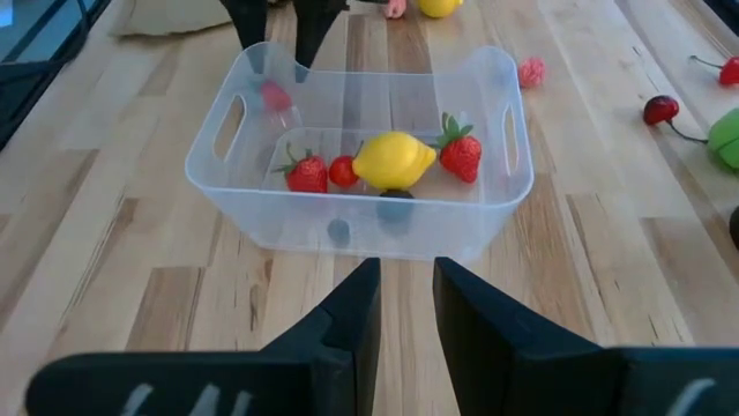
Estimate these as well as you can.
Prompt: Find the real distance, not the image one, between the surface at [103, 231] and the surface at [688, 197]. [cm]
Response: It's about 45 cm.

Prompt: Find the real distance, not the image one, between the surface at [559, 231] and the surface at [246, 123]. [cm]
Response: It's about 25 cm.

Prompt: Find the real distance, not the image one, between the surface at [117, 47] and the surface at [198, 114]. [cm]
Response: It's about 17 cm.

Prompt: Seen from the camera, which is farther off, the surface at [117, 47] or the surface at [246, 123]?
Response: The more distant is the surface at [117, 47].

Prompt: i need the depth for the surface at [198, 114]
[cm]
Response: Estimated at 36 cm.

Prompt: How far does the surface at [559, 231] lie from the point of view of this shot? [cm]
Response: Roughly 27 cm from the viewpoint.

